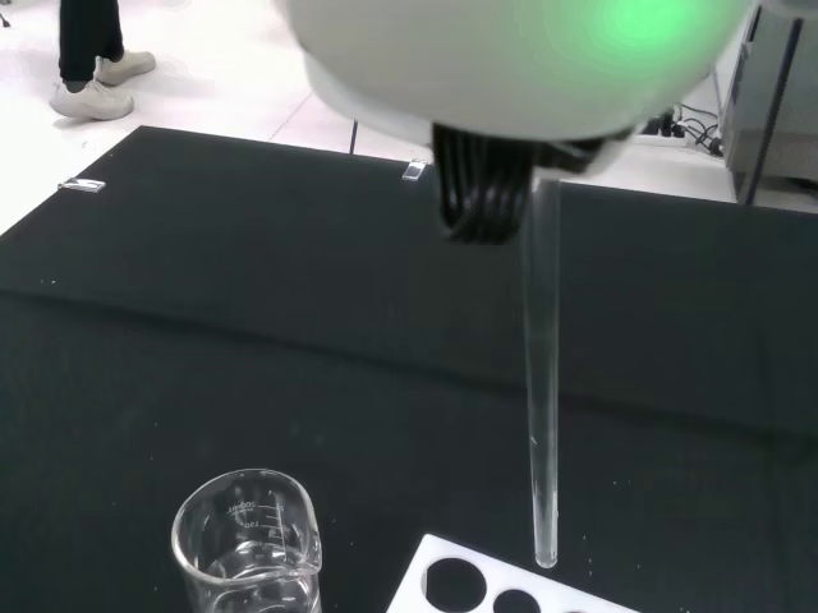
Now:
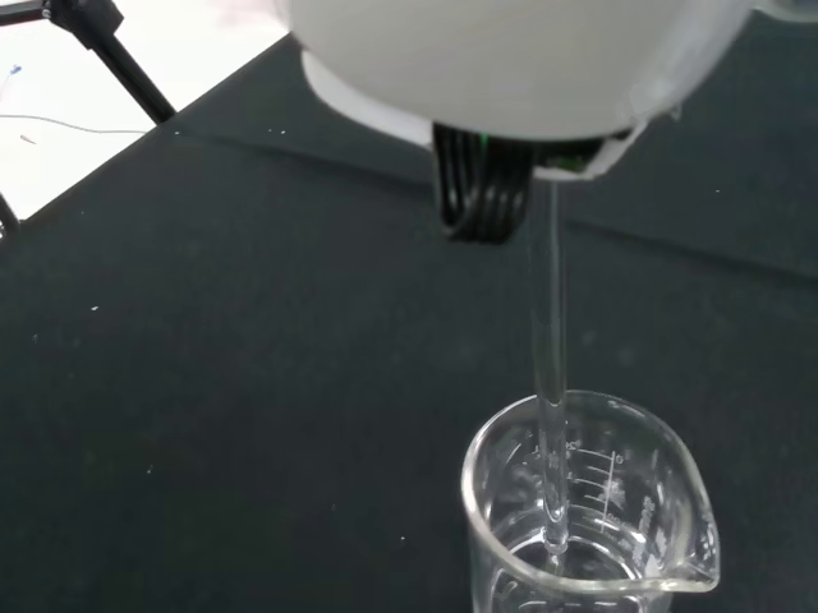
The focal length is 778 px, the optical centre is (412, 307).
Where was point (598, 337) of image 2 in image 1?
[301, 428]
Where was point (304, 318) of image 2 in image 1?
[75, 438]
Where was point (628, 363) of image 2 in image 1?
[320, 444]
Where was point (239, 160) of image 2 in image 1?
[15, 309]
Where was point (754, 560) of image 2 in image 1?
[389, 565]
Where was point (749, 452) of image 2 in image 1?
[393, 495]
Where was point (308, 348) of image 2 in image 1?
[79, 461]
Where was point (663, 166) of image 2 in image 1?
[355, 294]
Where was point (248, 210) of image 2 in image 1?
[25, 352]
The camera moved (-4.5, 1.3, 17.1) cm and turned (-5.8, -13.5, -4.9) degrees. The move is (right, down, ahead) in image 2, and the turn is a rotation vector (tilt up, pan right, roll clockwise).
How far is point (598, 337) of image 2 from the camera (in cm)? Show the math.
Match in image 1: (301, 428)
Lens distortion: small
Corrected for the turn = (301, 428) rotated by (5.8, 13.5, 4.9) degrees = (479, 346)
Shift in x = 479 - 598 = -119 px
Pixels from centre = 479 - 412 = 67 px
Depth = (focal length × move right - pixels from centre × move ahead) / shift = (778 × (-4.5) - 67 × 17.1) / (-119) = (-3501 - 1145.7) / (-119) = -4646.7 / (-119) = 39.0 cm
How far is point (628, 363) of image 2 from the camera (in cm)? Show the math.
Match in image 1: (320, 444)
Lens distortion: small
Corrected for the turn = (320, 444) rotated by (5.8, 13.5, 4.9) degrees = (496, 363)
Shift in x = 496 - 628 = -132 px
Pixels from centre = 496 - 412 = 84 px
Depth = (focal length × move right - pixels from centre × move ahead) / shift = (778 × (-4.5) - 84 × 17.1) / (-132) = (-3501 - 1436.4) / (-132) = -4937.4 / (-132) = 37.4 cm
